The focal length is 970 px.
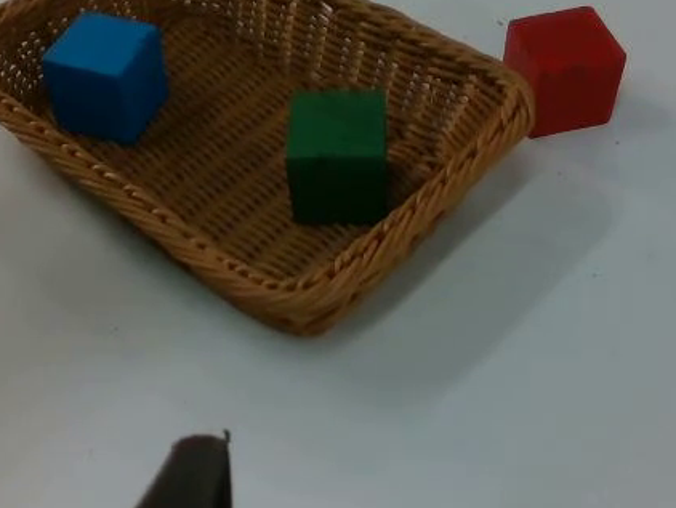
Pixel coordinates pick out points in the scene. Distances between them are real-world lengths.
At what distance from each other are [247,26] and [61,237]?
7.12 inches

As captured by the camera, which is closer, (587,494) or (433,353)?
(587,494)

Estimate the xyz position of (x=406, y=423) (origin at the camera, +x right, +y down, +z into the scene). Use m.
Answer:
(0.030, 0.077, 0.445)

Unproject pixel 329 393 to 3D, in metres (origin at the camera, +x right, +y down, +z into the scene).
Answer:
(-0.004, 0.065, 0.456)

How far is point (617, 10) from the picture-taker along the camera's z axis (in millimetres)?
642

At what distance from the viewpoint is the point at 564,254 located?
0.510m

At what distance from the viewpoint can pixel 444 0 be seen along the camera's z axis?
2.145ft

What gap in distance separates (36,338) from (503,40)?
34.2 cm

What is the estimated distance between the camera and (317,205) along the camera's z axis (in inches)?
19.50

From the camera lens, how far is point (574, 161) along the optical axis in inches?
21.83

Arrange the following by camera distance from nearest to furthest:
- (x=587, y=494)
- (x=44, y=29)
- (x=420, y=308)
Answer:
(x=587, y=494) → (x=420, y=308) → (x=44, y=29)

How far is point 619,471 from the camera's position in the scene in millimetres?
430

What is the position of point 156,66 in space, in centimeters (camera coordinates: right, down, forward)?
(-10.4, -10.8, 55.4)

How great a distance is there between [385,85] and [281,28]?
80 mm

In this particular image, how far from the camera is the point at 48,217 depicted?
531 millimetres

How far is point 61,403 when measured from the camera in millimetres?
453

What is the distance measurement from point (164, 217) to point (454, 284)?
0.151m

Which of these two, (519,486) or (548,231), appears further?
(548,231)

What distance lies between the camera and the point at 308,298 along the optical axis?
41.6 centimetres

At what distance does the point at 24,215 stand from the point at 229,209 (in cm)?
11.6

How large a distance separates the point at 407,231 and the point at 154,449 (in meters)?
0.150

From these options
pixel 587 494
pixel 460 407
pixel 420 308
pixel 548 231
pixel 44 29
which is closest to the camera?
pixel 587 494

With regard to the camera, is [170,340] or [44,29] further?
[44,29]
